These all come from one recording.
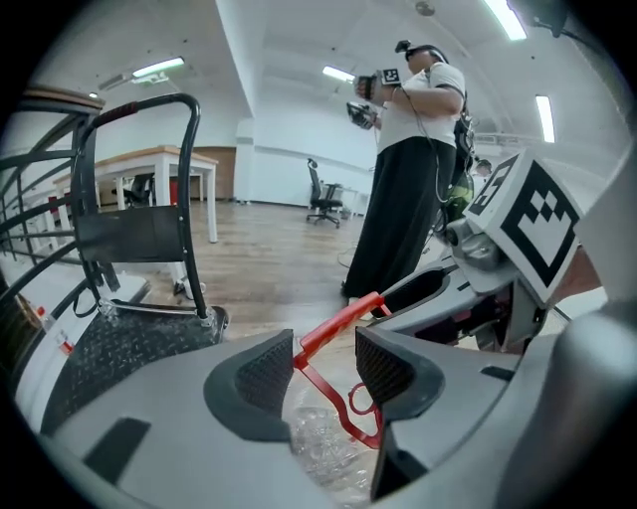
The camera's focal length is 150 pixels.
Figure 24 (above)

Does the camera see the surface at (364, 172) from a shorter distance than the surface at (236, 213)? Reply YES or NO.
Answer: NO
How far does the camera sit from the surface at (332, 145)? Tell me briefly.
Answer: Depth: 344 cm.
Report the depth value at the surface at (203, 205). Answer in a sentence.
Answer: That's 275 cm.
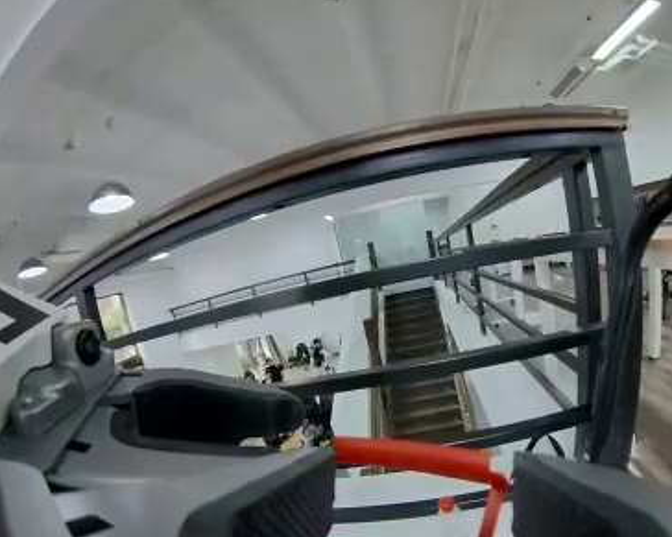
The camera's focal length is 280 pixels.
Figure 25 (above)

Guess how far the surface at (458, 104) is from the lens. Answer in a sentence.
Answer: I'd estimate 430 cm.
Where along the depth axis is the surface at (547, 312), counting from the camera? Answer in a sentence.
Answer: The camera is 101 cm from the surface at (547, 312).
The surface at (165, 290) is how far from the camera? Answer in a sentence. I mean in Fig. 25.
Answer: I'd estimate 745 cm.
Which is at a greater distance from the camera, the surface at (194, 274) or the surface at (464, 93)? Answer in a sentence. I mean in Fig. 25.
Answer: The surface at (194, 274) lies farther out.
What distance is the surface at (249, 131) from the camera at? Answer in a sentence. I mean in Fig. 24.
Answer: It's 268 cm away.
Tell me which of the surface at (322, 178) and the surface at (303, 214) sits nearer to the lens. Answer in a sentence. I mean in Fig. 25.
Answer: The surface at (322, 178) is nearer the lens.
